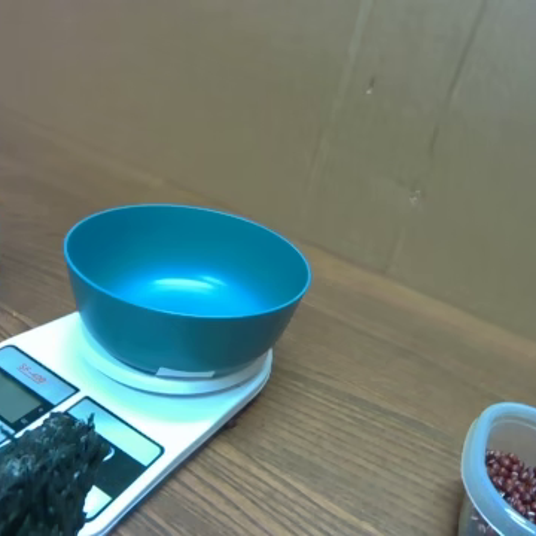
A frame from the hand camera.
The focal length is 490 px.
From the fingertips, how far forward (along the gripper axis) is the white scale located at column 48, row 371 in cm?
18

Relative to where the hand is now, is the bright-blue bowl located at column 191, row 280 left or right?
left

Camera view: the white scale located at column 48, row 371 left or right of the gripper?
left

Report the distance the bright-blue bowl located at column 191, row 280 lies ahead of the fingertips along the gripper's heading. (Unit: cm)
30

